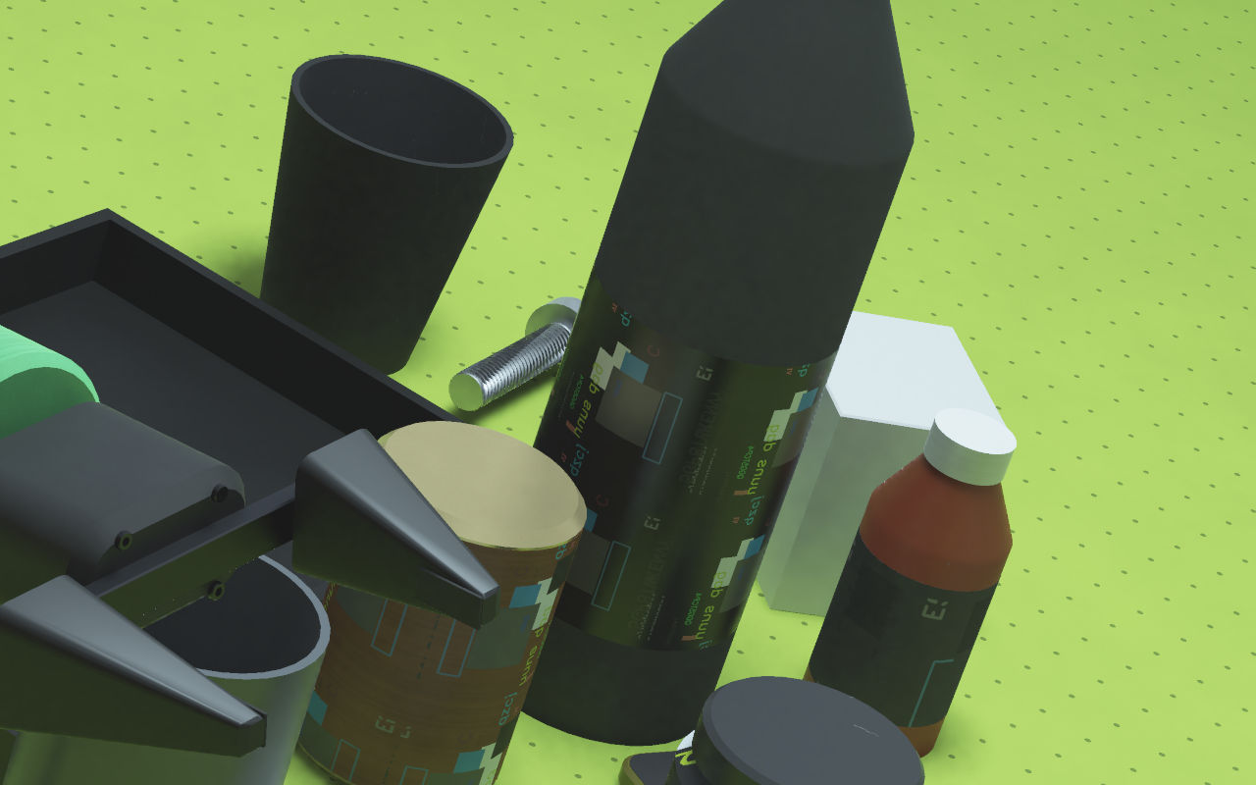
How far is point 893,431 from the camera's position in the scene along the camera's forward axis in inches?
69.83

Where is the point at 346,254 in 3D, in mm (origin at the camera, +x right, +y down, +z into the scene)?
(-106, -52, 1832)

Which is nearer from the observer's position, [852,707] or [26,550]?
[26,550]

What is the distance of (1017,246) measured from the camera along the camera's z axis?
215.6cm

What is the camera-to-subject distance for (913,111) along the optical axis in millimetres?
2254

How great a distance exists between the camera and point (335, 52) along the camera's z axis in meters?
2.120

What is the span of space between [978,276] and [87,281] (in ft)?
1.445

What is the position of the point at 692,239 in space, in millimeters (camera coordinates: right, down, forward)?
(21, -50, 1602)

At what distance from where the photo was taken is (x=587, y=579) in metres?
1.660

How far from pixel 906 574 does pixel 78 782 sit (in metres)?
0.362

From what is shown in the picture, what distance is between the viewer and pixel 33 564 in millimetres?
1196

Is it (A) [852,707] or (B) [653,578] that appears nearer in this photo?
(A) [852,707]

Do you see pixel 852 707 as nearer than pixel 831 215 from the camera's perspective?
Yes

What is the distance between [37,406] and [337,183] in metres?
0.586

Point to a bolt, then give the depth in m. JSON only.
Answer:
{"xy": [518, 357], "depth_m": 1.870}

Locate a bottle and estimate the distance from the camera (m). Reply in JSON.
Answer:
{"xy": [920, 578], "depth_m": 1.698}

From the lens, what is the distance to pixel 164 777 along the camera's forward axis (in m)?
1.446

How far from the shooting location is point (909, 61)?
2.306 meters

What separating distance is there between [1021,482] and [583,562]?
0.345 m
